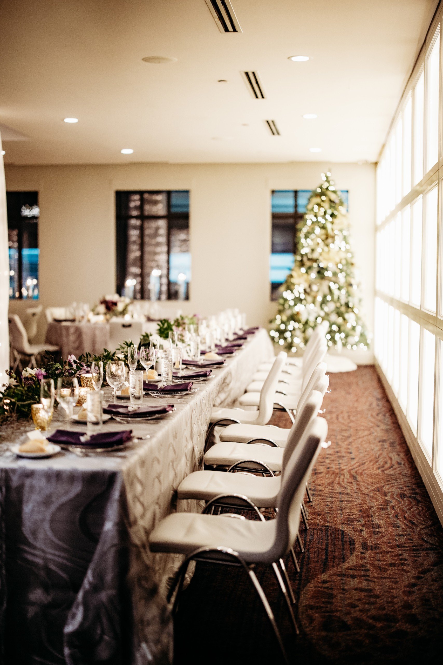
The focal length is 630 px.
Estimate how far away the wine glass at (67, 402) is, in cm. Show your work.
Opposite edges: (67, 376), (67, 422)
Physical size ≈ 19.1 cm
Apparent size = 422 - 376 = 46 px
Distance from the camera = focal length * physical size / apparent size = 630 * 19.1 / 46 = 261.6 cm
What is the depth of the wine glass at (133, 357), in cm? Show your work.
Opposite edges: (132, 344), (133, 371)
Physical size ≈ 13.9 cm
Apparent size = sqrt((133 - 132)^2 + (371 - 344)^2) = 27 px
Distance from the camera = focal length * physical size / apparent size = 630 * 13.9 / 27 = 324.3 cm
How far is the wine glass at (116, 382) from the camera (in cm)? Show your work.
Opposite edges: (115, 361), (115, 403)
Physical size ≈ 19.8 cm
Apparent size = 403 - 361 = 42 px
Distance from the camera = focal length * physical size / apparent size = 630 * 19.8 / 42 = 297.0 cm
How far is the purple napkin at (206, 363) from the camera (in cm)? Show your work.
Opposite edges: (181, 363), (223, 363)
Physical size ≈ 30.2 cm
Apparent size = 223 - 181 = 42 px
Distance from the camera = focal length * physical size / apparent size = 630 * 30.2 / 42 = 453.0 cm
